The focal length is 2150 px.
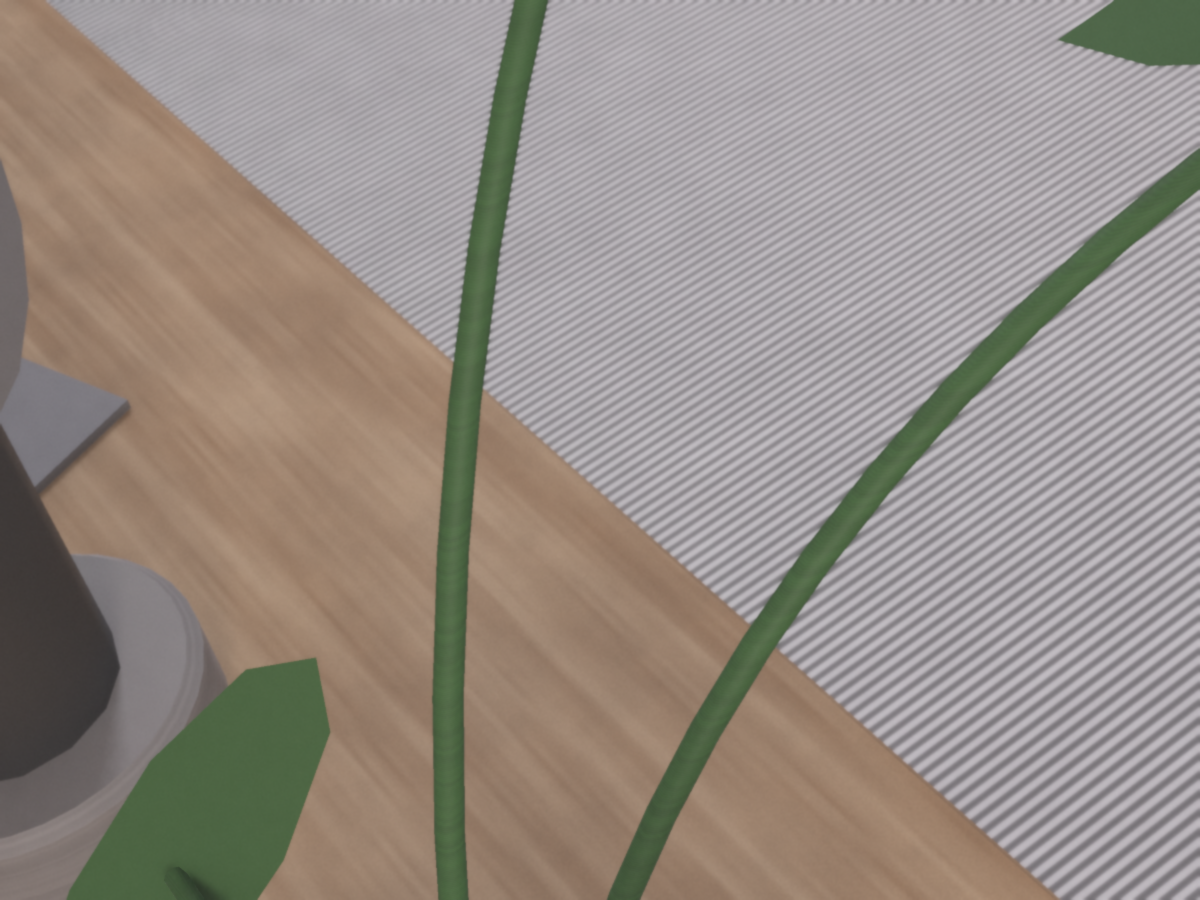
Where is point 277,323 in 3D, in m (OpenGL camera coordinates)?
(-0.118, 0.046, -0.785)

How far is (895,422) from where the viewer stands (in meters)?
1.83

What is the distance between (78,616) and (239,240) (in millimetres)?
258

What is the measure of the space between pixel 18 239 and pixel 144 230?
0.30 m

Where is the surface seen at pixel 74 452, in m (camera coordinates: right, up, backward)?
(-0.183, -0.001, -0.751)

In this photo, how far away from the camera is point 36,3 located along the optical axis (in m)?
0.99

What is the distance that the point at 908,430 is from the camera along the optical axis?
0.25 m

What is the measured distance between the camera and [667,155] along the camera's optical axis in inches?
85.37

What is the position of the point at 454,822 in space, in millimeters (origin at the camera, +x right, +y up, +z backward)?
(-18, -47, -270)

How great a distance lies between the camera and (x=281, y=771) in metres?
0.36

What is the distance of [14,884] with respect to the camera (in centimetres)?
59.7

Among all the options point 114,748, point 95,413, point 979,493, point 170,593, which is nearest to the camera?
point 114,748

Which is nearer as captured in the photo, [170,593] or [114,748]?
[114,748]

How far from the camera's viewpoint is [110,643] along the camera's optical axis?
625mm

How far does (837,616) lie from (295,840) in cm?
111.3

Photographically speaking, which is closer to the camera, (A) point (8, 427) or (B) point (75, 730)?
(B) point (75, 730)

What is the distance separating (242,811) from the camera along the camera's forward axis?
36.5cm

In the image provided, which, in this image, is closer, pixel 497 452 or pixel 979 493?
pixel 497 452

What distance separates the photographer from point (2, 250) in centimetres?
54.0

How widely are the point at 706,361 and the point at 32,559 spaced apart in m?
1.39

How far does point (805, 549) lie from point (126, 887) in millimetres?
173

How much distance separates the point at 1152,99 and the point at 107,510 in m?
1.56

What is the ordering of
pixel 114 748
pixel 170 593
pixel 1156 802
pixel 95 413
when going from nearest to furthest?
1. pixel 114 748
2. pixel 170 593
3. pixel 95 413
4. pixel 1156 802
